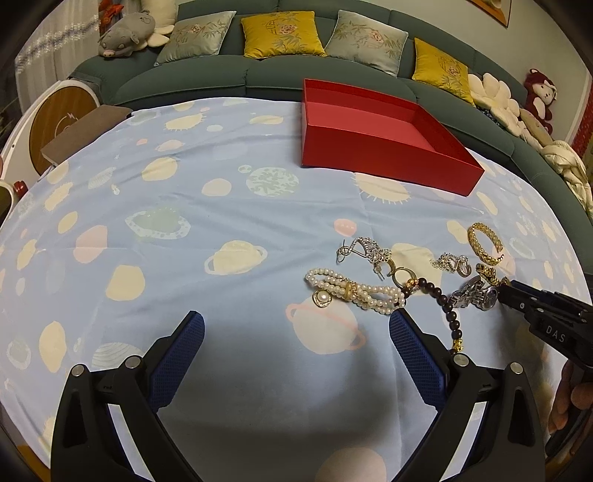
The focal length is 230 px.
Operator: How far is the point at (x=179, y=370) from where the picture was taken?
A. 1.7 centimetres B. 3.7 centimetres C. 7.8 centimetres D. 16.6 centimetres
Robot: C
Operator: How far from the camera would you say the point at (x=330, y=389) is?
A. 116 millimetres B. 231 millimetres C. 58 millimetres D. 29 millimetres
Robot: A
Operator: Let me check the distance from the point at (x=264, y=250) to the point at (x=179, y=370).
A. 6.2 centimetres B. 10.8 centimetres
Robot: B
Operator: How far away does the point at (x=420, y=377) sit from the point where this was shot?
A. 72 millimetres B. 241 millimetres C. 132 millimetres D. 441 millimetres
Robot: A
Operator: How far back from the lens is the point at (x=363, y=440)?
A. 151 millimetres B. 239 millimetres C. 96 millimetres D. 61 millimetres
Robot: C
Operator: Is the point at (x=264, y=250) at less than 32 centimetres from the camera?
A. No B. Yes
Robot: B
